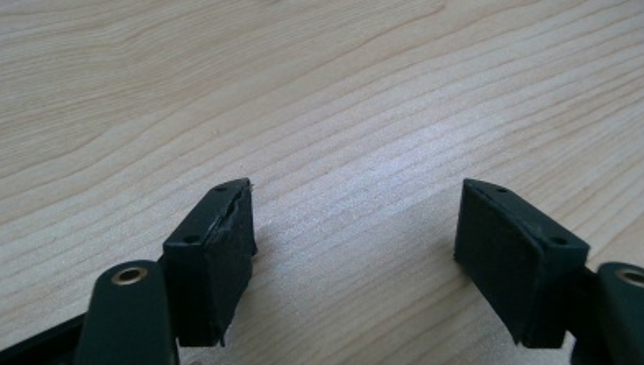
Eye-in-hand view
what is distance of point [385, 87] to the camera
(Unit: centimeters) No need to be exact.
approx. 14 cm
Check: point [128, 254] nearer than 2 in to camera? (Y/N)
N
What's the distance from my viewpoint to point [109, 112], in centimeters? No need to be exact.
approx. 13 cm
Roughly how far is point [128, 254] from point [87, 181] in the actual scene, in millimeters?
approx. 33 mm
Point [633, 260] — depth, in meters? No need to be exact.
approx. 0.10 m
